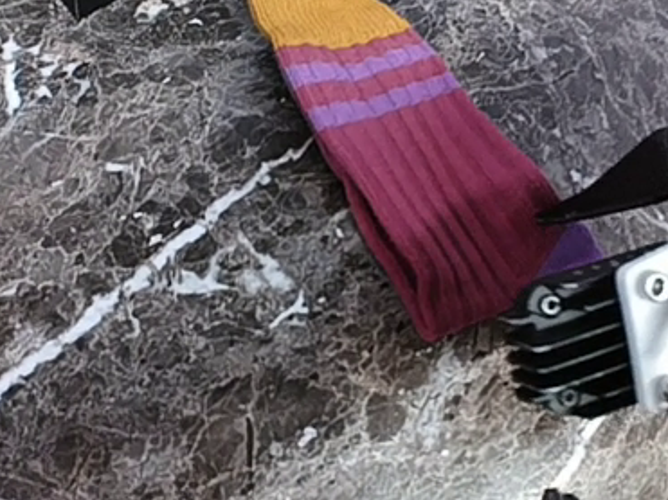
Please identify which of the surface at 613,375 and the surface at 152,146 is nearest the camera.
surface at 613,375
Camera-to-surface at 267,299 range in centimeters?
22.4
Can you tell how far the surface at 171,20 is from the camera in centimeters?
25.9
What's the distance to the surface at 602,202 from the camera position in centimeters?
19.2
